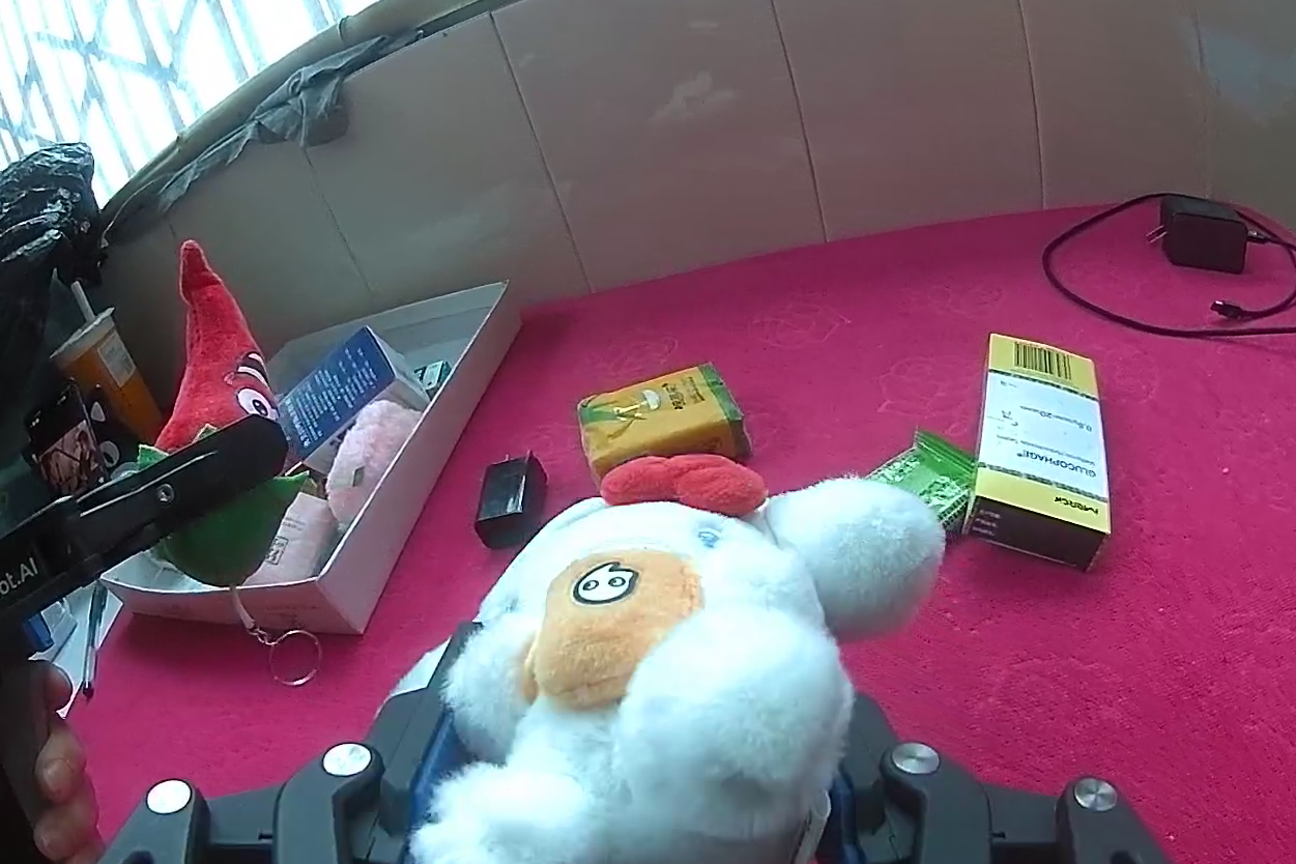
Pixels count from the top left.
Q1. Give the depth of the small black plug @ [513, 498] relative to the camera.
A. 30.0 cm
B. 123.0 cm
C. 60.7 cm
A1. A.

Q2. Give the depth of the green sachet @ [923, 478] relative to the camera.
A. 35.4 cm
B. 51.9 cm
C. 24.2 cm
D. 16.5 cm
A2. C.

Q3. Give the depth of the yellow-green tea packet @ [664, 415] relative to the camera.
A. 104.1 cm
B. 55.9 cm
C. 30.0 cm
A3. C.

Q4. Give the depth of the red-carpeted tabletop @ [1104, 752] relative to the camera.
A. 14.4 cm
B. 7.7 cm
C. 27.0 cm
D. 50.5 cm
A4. A.

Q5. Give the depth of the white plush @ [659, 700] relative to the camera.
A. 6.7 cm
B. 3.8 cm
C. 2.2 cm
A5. A.

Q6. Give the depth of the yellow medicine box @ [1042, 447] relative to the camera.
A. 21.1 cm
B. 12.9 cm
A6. A.

